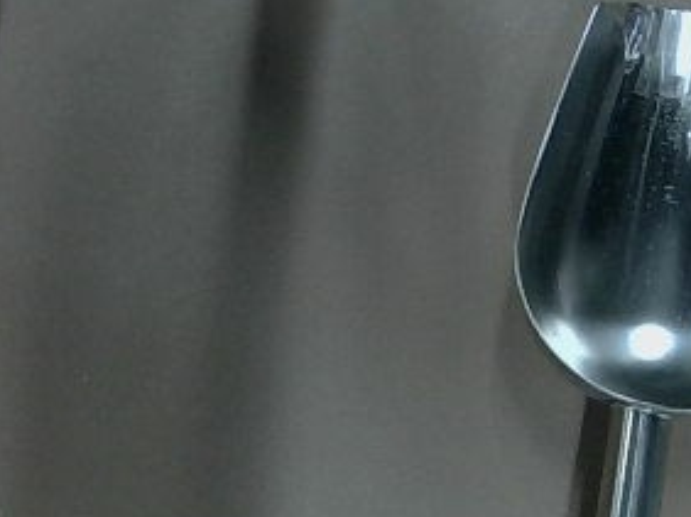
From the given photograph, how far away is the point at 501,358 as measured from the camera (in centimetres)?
39.5

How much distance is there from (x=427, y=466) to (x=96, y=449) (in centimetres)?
11.5

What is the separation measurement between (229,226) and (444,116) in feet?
0.282

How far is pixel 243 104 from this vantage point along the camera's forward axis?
1.328ft

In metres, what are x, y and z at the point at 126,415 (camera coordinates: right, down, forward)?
(-0.076, 0.055, 0.395)

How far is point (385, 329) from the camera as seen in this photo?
397 mm

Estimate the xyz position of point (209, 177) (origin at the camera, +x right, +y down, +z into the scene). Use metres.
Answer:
(-0.048, -0.029, 0.403)

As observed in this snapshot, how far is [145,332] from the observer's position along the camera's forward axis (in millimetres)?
398

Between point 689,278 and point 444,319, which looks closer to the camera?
point 689,278

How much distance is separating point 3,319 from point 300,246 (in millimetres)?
107

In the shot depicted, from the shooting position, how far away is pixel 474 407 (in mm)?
393

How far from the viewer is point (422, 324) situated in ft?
1.301

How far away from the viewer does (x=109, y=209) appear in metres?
0.402

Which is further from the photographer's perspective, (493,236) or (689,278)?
(493,236)

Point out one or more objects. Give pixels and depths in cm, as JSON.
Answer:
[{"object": "metal scoop", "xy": [662, 273], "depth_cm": 37.1}]

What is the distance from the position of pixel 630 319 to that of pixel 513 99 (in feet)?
0.298

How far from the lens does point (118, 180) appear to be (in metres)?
0.403
